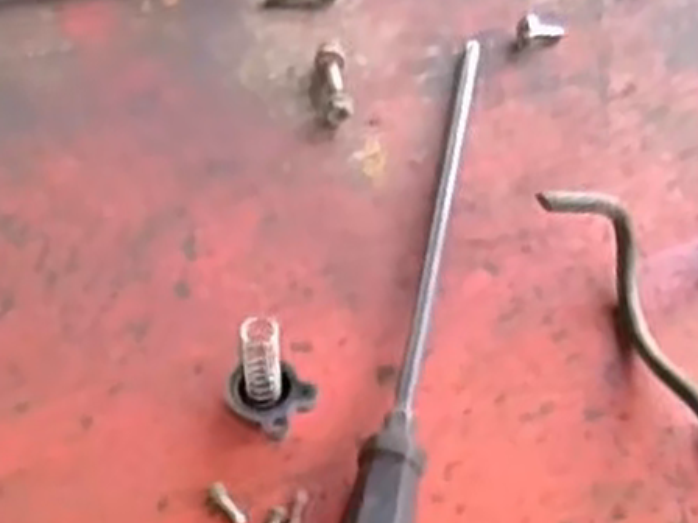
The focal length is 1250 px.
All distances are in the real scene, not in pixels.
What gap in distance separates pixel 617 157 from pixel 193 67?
17.4 centimetres

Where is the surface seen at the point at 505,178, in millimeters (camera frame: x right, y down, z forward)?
(59, -31, 493)

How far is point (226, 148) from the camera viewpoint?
0.494 metres

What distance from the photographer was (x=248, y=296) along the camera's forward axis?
0.455m

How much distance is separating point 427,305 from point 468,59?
128 mm

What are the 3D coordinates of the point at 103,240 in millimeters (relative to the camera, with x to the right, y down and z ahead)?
(-92, -7, 464)

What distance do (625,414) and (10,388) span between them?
0.699 feet

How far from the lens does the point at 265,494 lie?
40.7 cm

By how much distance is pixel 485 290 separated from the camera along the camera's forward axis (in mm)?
465

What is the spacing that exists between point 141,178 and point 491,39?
0.160 metres

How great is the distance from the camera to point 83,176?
18.97 inches

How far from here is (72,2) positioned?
0.539m

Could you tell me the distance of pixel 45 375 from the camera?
0.429m

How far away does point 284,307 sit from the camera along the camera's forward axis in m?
0.454

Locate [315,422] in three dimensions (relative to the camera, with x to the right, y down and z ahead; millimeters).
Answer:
(-12, 55, 423)

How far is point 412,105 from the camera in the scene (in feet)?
1.690

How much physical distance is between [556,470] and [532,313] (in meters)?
0.065

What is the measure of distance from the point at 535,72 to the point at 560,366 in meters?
0.143
